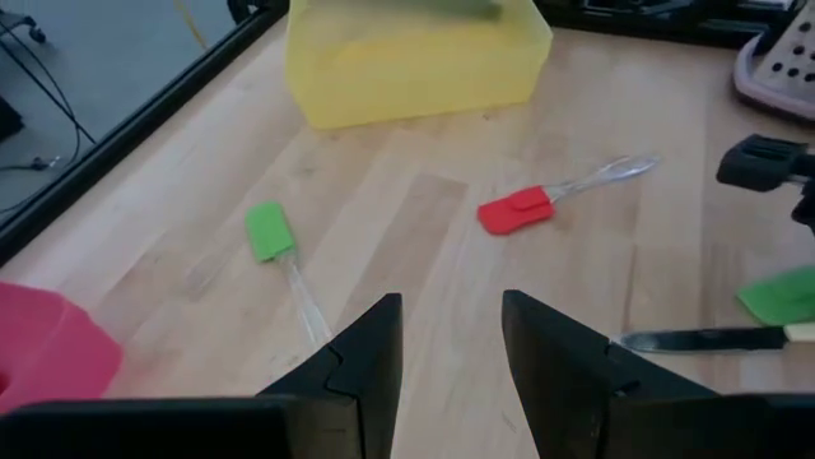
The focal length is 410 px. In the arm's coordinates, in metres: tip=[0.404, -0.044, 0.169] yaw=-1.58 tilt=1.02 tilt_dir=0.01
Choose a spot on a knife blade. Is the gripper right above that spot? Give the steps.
Knife blade: pixel (751, 338)
Where the gripper would land: (437, 446)
Offset right in the picture ≈ 0.207 m
Offset up in the picture ≈ 0.058 m
Picture right, in the arm's axes = (cos(yaw), sin(yaw)) = (cos(-1.58), sin(-1.58)) = (-0.009, -1.000)
Picture up, in the arm's axes = (-sin(yaw), cos(yaw)) = (1.000, -0.009)
Move = offset right × picture right + offset up × picture up = 0.207 × (-0.009, -1.000) + 0.058 × (1.000, -0.009) = (0.056, -0.208) m
New position = tip + move = (0.404, -0.044) + (0.056, -0.208) = (0.460, -0.252) m
Distance to move = √(0.056² + (-0.208)²) = 0.215 m
Lined up (within 0.02 m)? 0.215 ≥ 0.02, so no
